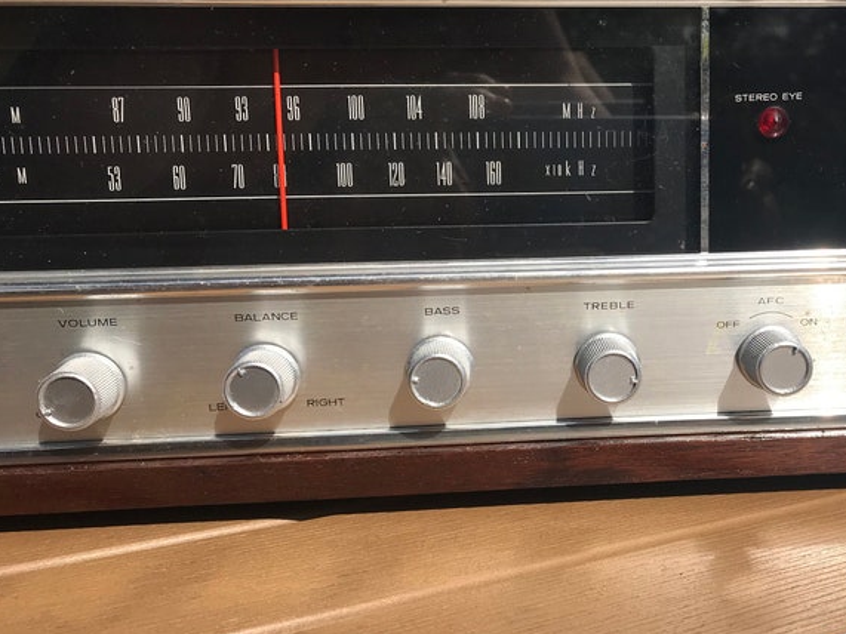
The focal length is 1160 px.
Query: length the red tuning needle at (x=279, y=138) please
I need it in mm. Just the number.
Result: 44
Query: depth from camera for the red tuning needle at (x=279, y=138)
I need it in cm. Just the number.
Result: 27.9
